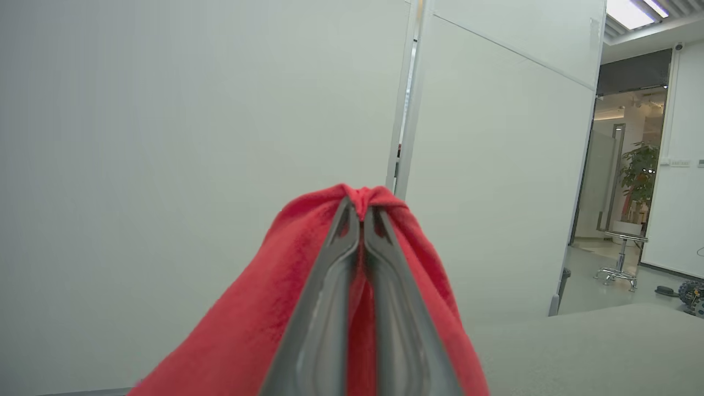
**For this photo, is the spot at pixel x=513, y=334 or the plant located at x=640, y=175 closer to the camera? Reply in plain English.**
It looks like the spot at pixel x=513, y=334 is nearer.

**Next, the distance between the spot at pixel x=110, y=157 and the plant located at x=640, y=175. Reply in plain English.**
They're about 485.4cm apart.

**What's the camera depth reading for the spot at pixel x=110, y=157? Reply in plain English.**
Maybe 57.7cm.

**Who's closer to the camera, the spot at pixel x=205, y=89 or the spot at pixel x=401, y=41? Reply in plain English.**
The spot at pixel x=205, y=89 is closer to the camera.

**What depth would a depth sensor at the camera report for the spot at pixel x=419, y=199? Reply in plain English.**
About 91.3cm.

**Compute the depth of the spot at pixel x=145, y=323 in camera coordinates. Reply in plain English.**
I'd estimate 64.1cm.

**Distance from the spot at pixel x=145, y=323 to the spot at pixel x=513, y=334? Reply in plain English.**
I get 89.0cm.

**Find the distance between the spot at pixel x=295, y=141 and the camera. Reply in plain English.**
The depth is 73.5cm.

